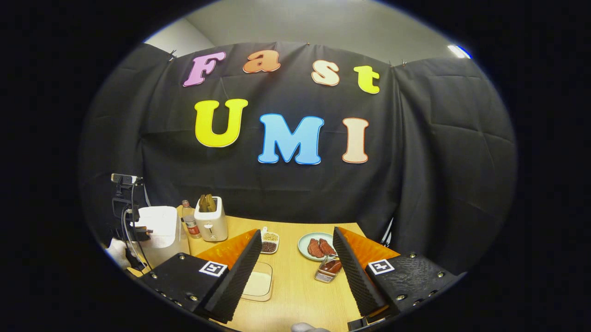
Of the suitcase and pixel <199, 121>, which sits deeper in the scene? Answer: Suitcase not found.
Can you see a small bottle? (Y/N) Answer: Y.
From the camera's point of view, which is nearer: pixel <315, 151> or the wooden table? Answer: The wooden table.
distance from pixel <382, 192> to the white toaster at <212, 224>? No need to be exact. Answer: Roughly 997 millimeters.
